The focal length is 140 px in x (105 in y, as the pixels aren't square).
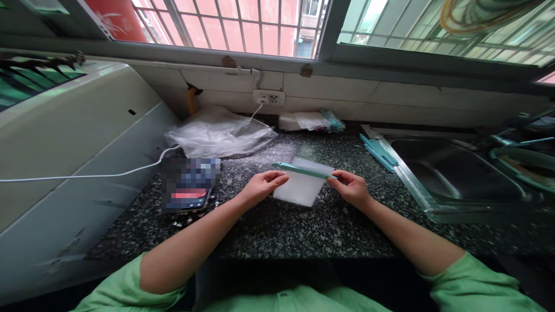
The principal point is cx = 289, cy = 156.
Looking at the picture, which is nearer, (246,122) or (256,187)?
(256,187)

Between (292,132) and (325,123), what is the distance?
0.404 feet

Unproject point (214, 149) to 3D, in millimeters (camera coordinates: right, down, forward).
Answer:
(-213, -26, 386)

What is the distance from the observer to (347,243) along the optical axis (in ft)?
0.879

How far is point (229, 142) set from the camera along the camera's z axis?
1.425 ft

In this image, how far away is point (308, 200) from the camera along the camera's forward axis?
30.6 centimetres

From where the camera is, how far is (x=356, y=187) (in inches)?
10.72

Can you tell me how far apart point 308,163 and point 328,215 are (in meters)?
0.165

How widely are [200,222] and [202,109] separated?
1.715 ft

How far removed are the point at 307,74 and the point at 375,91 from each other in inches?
10.36

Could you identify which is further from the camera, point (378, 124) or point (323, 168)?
point (378, 124)

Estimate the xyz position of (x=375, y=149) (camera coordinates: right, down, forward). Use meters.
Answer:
(0.296, -0.028, 0.473)

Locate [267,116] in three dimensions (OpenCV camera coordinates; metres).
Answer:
(-0.100, -0.229, 0.589)

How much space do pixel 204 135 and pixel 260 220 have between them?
0.376 metres

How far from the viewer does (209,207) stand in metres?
0.298

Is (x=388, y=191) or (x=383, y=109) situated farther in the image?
(x=383, y=109)

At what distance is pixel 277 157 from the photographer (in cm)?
42.0

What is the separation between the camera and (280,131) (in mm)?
519

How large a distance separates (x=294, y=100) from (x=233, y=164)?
0.404 m

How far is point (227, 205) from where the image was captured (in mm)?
242

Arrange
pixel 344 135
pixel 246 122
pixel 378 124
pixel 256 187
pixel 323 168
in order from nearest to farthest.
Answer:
pixel 256 187 < pixel 323 168 < pixel 246 122 < pixel 344 135 < pixel 378 124

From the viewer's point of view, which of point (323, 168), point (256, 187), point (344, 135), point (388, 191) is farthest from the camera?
point (344, 135)

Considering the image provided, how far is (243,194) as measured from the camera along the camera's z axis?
9.85 inches
